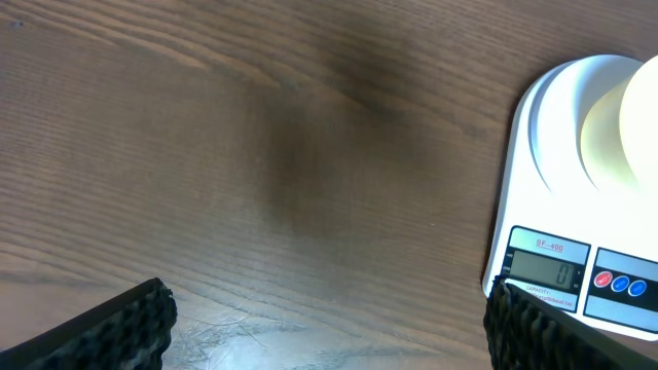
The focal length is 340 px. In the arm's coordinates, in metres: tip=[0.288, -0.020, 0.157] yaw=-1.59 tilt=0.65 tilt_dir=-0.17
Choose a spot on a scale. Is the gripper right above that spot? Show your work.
Scale: at (574, 245)
Spot straight below the gripper: (304, 267)
Gap right in the picture ≈ 0.210 m
Gap up in the picture ≈ 0.019 m
Picture right, in the arm's axes = (cos(yaw), sin(yaw)) = (cos(-1.59), sin(-1.59)) = (-0.019, -1.000)
Picture up, in the arm's axes = (-sin(yaw), cos(yaw)) = (1.000, -0.019)
Move = gap right × picture right + gap up × picture up = 0.210 × (-0.019, -1.000) + 0.019 × (1.000, -0.019) = (0.015, -0.210) m
New position = tip + move = (0.288, -0.020) + (0.015, -0.210) = (0.303, -0.230) m
Length of the move = √(0.015² + (-0.210)²) = 0.211 m
Lined up (within 0.02 m)? 0.211 ≥ 0.02, so no
